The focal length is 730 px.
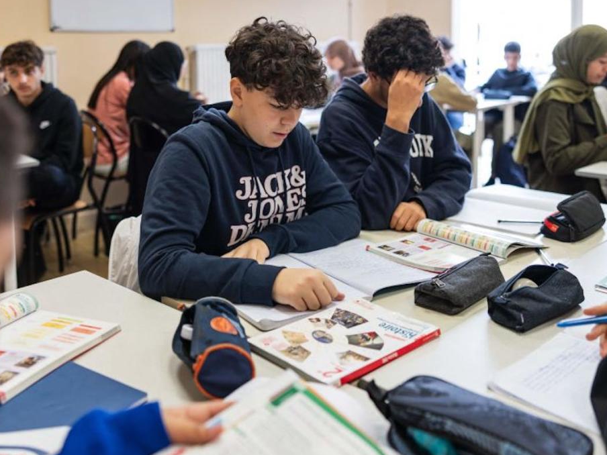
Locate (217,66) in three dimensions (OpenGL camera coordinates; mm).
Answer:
(-667, 1249, -5637)

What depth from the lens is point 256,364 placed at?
1.19m

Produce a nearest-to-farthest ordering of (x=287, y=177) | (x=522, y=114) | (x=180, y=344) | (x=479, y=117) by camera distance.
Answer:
(x=180, y=344) < (x=287, y=177) < (x=479, y=117) < (x=522, y=114)

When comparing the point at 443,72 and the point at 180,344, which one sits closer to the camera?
the point at 180,344

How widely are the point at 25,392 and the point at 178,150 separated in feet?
2.24

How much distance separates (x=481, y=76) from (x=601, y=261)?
659 centimetres

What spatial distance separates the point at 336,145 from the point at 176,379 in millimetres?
1218

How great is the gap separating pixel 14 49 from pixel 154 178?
231 cm

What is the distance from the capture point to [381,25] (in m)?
2.21

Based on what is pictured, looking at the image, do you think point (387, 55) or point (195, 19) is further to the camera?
point (195, 19)

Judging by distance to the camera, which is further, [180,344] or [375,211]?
[375,211]

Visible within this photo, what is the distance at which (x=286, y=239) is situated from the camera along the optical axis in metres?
1.73

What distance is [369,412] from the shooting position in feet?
3.37

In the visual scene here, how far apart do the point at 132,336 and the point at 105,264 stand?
9.76ft

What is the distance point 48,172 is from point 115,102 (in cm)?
128

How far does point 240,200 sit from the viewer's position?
5.70 feet

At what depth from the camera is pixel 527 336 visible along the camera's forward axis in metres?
1.29

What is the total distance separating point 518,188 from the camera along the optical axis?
8.16 ft

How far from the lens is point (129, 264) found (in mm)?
1719

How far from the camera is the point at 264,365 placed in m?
1.18

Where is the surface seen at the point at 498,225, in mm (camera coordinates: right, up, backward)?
(541, 5, -2020)

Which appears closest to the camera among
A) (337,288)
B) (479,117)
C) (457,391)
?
(457,391)

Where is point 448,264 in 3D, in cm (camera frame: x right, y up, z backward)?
(33, -8, -166)
